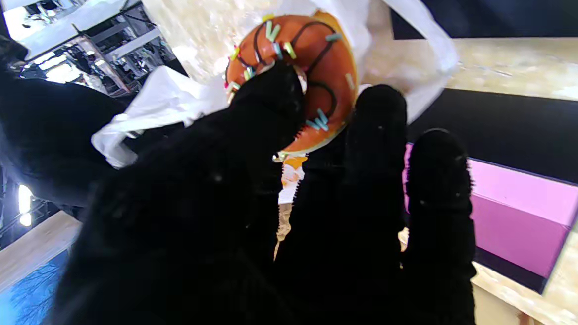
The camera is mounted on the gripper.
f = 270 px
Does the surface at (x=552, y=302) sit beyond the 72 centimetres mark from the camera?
No.
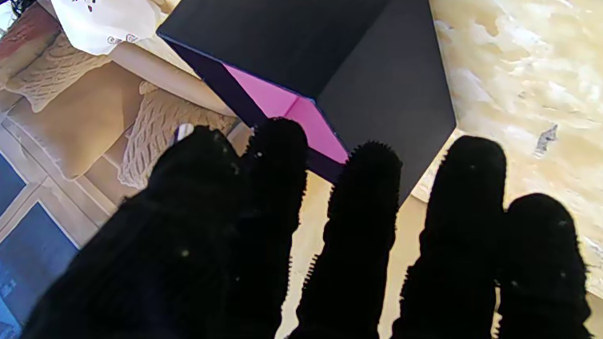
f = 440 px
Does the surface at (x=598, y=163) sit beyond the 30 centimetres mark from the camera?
No.
